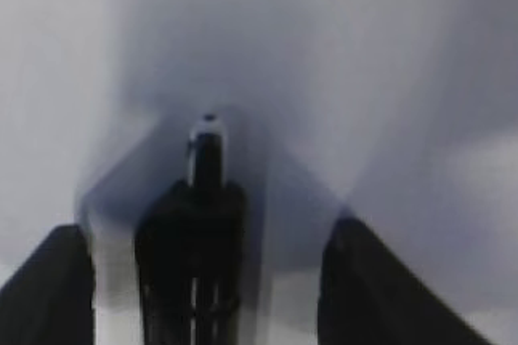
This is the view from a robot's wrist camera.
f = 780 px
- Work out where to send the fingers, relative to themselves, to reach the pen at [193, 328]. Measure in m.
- 0.001 m left, 0.009 m down and 0.009 m back
